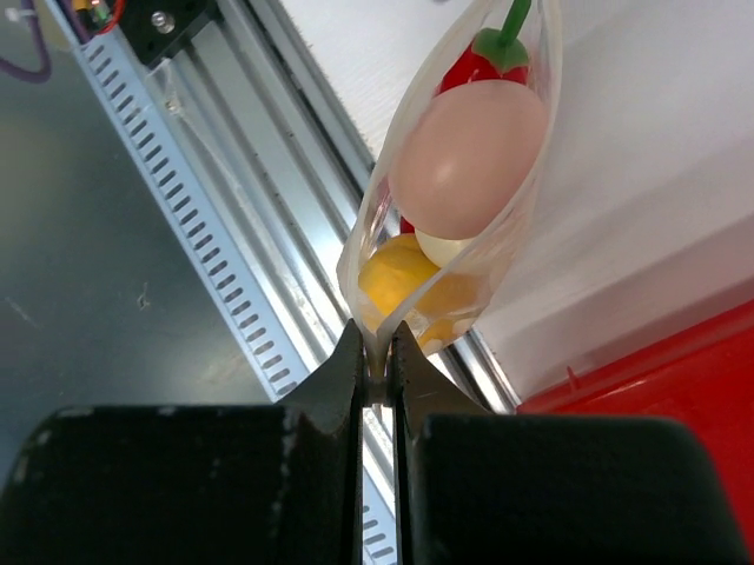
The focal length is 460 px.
Longest visible extent of the pinkish egg at x=469, y=152, in cm?
Somewhere around 6 cm.
Estimate the pinkish egg at x=469, y=152's real width, not how big it looks in the image. (Unit: cm)
The pinkish egg at x=469, y=152: about 4 cm.
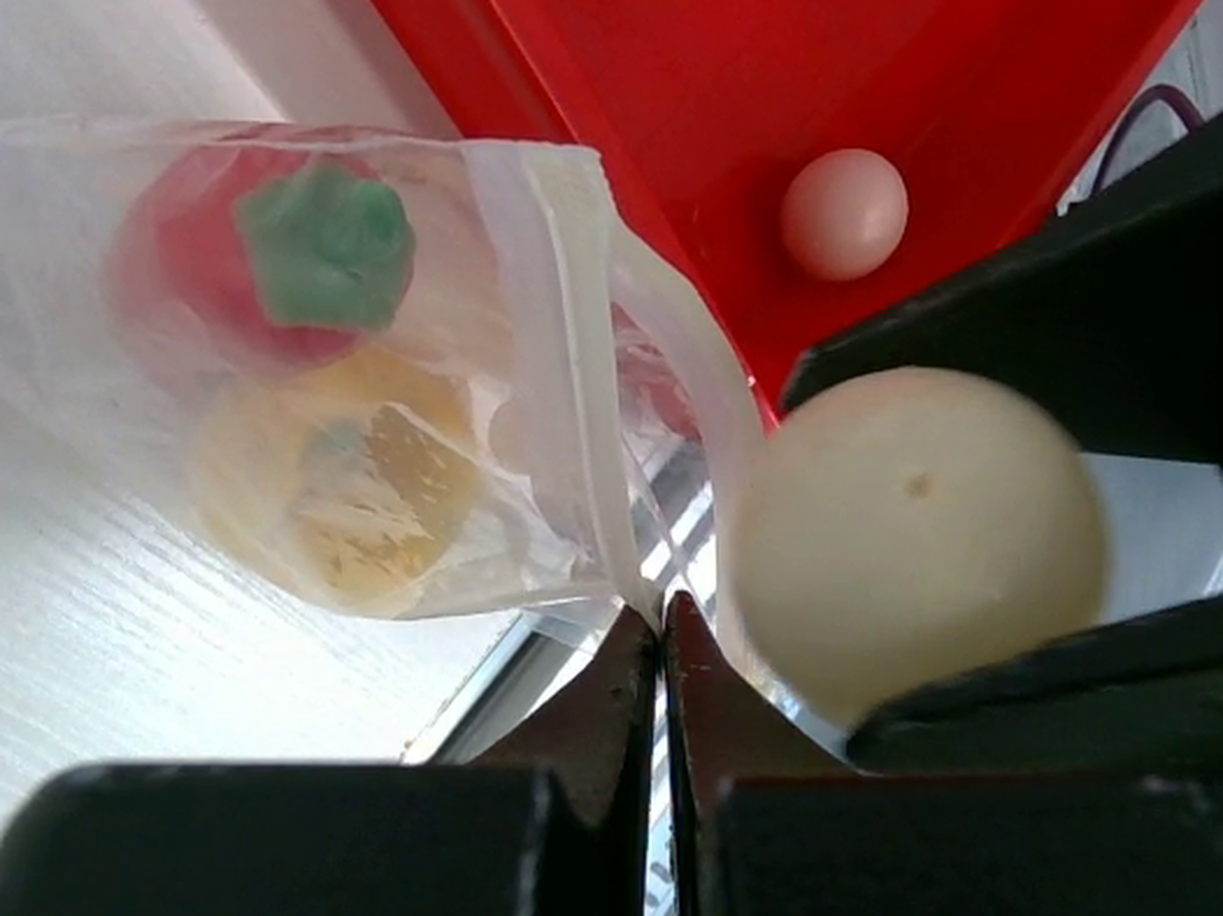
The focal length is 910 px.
Estimate the small pink ball at x=842, y=215's real width, not how big it looks in the image. (Unit: cm)
The small pink ball at x=842, y=215: about 5 cm.
